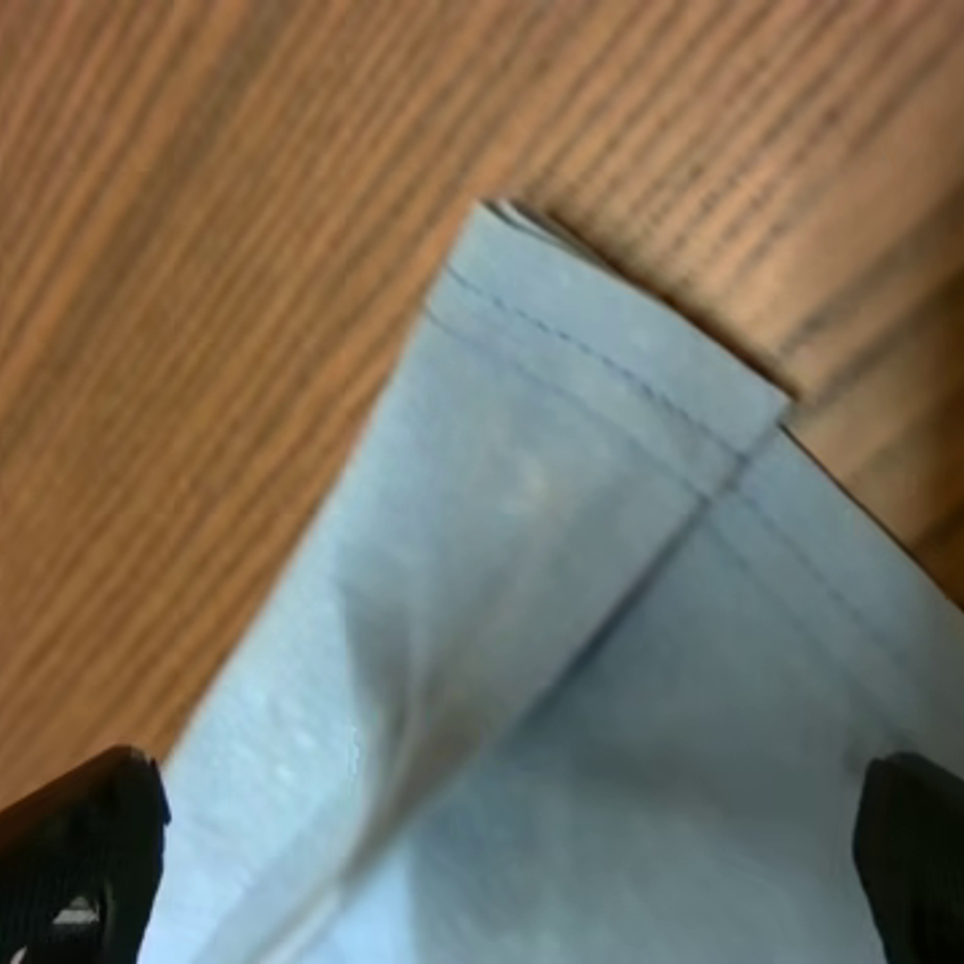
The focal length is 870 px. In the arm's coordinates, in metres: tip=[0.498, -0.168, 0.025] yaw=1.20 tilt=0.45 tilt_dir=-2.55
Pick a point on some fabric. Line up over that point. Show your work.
Fabric: at (590, 657)
Where the gripper would land: (582, 698)
Error right in the image ≈ 0.001 m
Error up in the image ≈ 0.006 m
Image right, in the arm's axes = (cos(yaw), sin(yaw)) = (cos(1.20), sin(1.20)) = (0.362, 0.932)
Image up, in the arm's axes = (-sin(yaw), cos(yaw)) = (-0.932, 0.362)
Move = error right * image right + error up * image up = 0.001 * (0.362, 0.932) + 0.006 * (-0.932, 0.362) = (-0.005, 0.003) m
New position = tip + move = (0.498, -0.168) + (-0.005, 0.003) = (0.493, -0.165) m
Length of the move = sqrt((-0.005)^2 + 0.003^2) = 0.006 m
Lined up before the move (within 0.02 m)? 0.006 < 0.02, so yes
